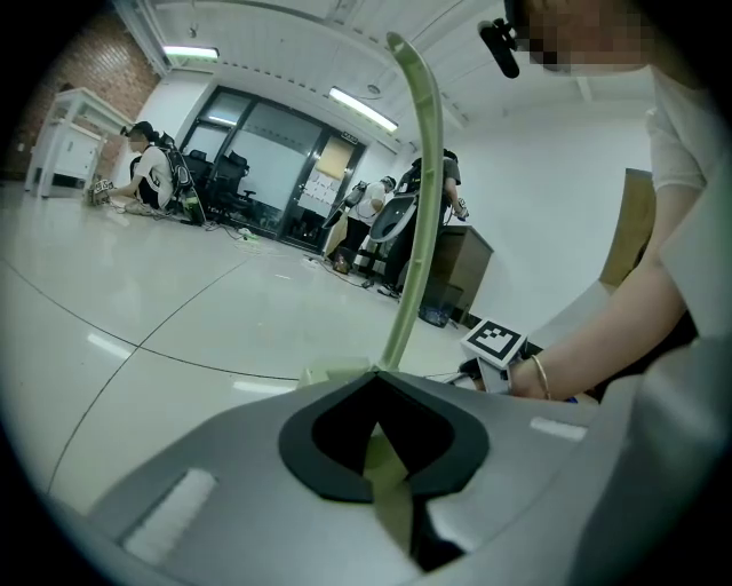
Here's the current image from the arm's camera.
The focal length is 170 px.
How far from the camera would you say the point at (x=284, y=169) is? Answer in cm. Approx. 266.1 cm.
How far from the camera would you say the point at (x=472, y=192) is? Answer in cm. Approx. 167.8 cm.
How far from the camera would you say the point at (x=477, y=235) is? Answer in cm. Approx. 119.6 cm.
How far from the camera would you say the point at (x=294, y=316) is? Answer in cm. Approx. 42.8 cm.
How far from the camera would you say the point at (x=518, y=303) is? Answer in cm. Approx. 111.3 cm.
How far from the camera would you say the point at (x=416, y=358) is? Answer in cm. Approx. 45.3 cm.
